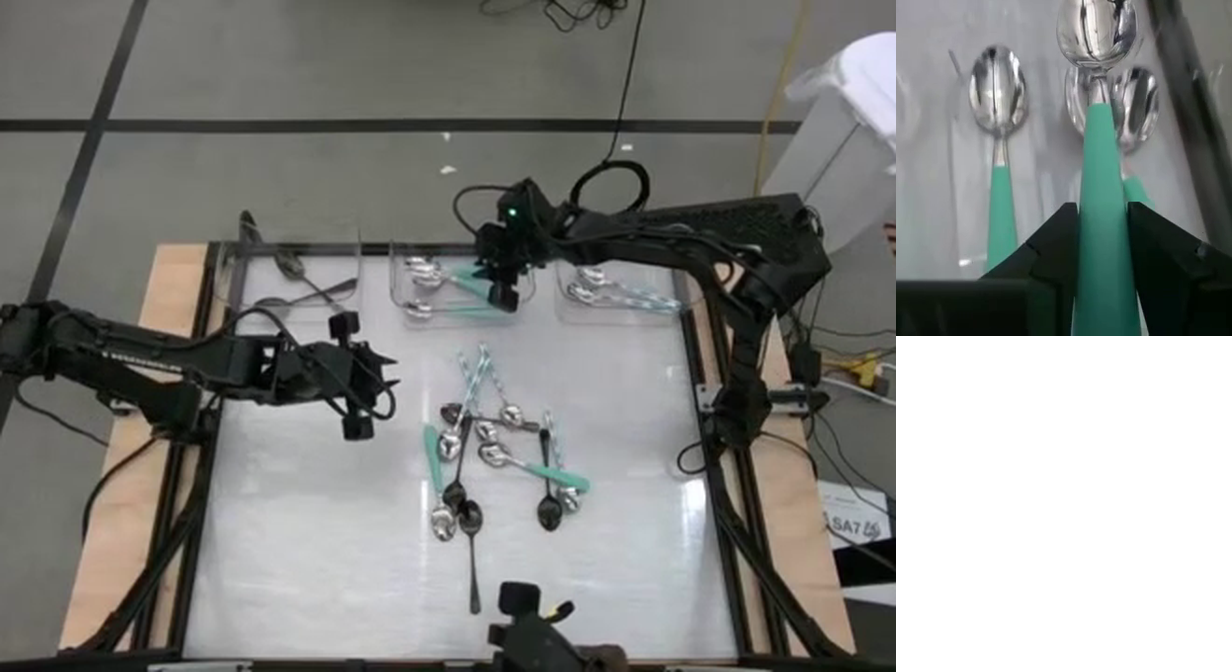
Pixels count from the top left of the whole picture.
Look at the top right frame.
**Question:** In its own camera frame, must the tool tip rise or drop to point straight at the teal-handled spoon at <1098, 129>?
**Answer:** Up

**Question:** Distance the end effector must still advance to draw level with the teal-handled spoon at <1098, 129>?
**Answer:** ~0.7 inches

